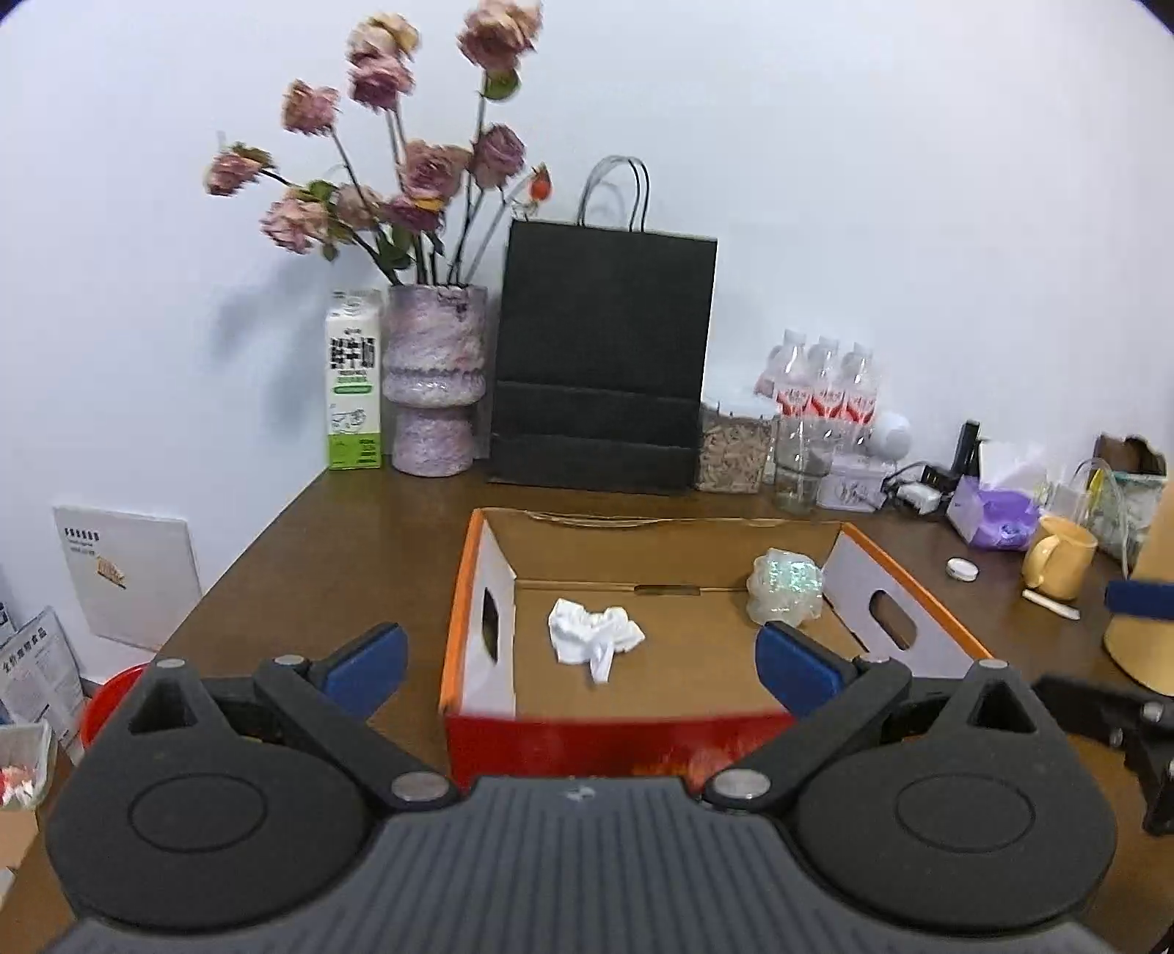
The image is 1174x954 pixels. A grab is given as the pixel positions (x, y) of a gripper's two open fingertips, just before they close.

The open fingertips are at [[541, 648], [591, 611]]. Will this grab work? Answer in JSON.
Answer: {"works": true}

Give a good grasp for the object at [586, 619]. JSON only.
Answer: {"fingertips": [[542, 613], [627, 672]]}

